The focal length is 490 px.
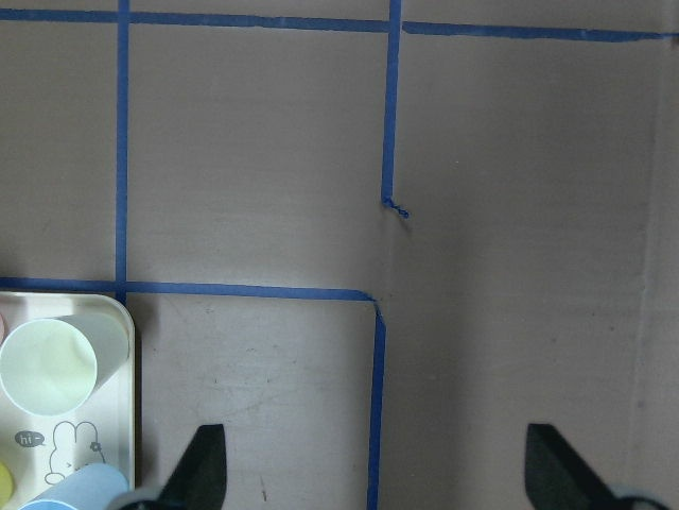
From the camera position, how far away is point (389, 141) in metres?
0.44

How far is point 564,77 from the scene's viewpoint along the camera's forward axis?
43.5 cm

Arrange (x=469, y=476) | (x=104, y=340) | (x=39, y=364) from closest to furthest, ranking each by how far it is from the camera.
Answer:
(x=104, y=340) → (x=39, y=364) → (x=469, y=476)

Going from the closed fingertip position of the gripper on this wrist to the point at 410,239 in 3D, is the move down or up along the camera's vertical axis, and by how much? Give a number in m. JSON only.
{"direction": "up", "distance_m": 0.073}

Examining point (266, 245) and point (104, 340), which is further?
point (266, 245)

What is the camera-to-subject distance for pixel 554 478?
0.416 ft

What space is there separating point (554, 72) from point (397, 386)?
31.5 centimetres

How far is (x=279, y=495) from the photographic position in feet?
1.52

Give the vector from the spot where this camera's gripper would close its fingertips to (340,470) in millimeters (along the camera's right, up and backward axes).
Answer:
(-14, -143, -302)

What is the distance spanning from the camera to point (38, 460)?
46.6 cm

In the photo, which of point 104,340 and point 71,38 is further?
point 71,38

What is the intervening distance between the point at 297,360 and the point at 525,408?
216 mm

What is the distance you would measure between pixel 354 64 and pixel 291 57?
0.06 metres

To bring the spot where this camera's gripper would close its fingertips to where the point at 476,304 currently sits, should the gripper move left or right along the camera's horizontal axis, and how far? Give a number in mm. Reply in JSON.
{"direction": "right", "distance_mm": 111}

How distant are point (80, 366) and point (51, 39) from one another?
295 mm

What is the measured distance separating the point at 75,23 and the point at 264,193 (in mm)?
223

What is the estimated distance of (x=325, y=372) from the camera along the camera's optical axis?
0.46m

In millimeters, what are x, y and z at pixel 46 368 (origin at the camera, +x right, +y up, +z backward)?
(-264, -99, -439)

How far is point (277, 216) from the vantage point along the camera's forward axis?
1.461 feet

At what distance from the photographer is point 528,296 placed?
0.45m

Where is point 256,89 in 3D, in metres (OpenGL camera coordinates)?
(-0.076, 0.148, -0.437)

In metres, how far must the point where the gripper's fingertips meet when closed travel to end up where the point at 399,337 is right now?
0.30

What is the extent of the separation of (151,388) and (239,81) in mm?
293

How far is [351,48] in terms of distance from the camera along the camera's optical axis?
1.424ft

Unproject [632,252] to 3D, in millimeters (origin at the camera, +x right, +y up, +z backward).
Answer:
(264, 4, -446)

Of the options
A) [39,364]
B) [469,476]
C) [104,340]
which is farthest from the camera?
[469,476]

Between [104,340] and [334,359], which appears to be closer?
[104,340]
